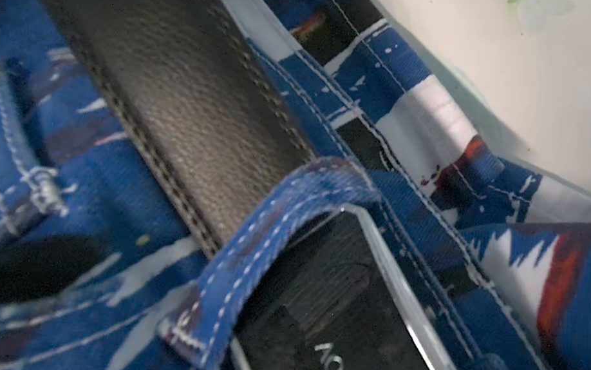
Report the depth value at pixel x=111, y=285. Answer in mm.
Approximately 116 mm.
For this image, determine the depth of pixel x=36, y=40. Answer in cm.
Approximately 14.0 cm.
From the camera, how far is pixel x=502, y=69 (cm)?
Approximately 18.5 cm.
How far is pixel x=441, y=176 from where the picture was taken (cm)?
Approximately 17.0 cm.
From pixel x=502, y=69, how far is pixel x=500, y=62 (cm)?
Approximately 0.4 cm.
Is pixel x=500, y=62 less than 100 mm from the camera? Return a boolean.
False
